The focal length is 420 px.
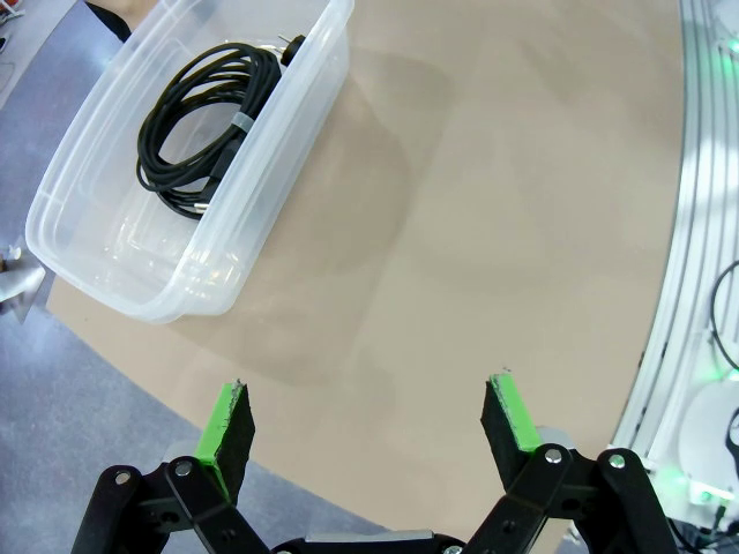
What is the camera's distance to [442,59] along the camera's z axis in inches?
15.24

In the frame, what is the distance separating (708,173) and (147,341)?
0.763m

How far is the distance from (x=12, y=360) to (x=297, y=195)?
2.029m

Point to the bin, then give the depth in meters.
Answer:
(267,221), 0.351 meters

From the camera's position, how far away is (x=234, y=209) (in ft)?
0.891

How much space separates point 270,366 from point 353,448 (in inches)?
3.86

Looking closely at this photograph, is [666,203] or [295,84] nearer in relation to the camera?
[295,84]

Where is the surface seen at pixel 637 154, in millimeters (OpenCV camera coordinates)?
(264, -128, 338)

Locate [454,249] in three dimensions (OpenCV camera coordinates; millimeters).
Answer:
(72, -29, 344)

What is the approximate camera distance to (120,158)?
1.197 feet

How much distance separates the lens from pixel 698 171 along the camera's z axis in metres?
0.465

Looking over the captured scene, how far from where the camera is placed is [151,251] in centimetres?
37.6

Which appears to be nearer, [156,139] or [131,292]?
[131,292]

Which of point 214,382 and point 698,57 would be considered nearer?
point 214,382

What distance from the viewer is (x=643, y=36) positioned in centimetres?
36.6

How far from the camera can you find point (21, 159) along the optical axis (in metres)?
1.722

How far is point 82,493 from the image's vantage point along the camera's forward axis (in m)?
1.279

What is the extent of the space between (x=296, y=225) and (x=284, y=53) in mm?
173
